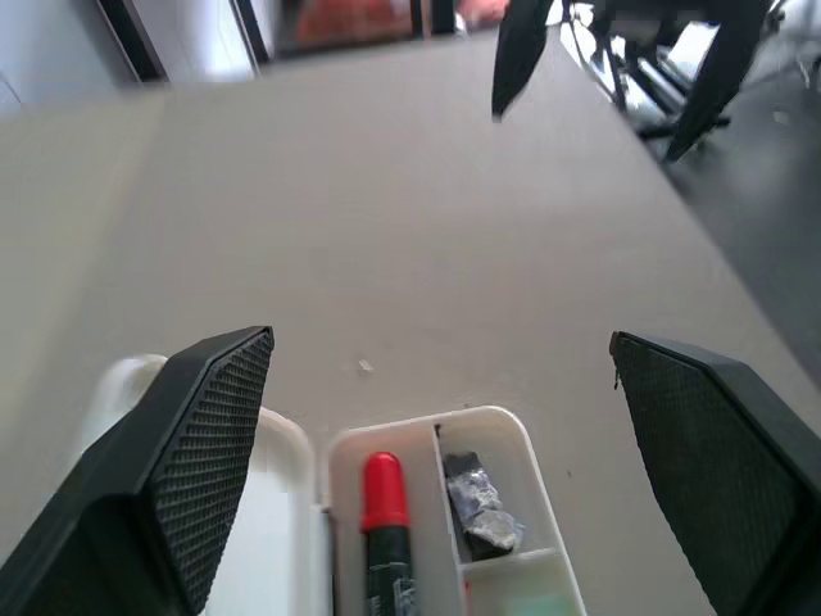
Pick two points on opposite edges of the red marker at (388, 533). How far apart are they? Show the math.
Actual size ≈ 1.7 cm
Edge pixels: (365, 535), (408, 533)
Size in the image = √((408 - 365)² + (535 - 533)²) = 43 px
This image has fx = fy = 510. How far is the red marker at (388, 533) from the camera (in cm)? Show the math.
Depth = focal length × actual size / size in the image = 510 × 1.7 / 43 = 20.2 cm
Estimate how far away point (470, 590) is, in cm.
19.5
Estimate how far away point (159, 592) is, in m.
0.064
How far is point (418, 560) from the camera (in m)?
0.205
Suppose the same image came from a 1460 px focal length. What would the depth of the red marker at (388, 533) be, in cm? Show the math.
Depth = focal length × actual size / size in the image = 1460 × 1.7 / 43 = 57.7 cm
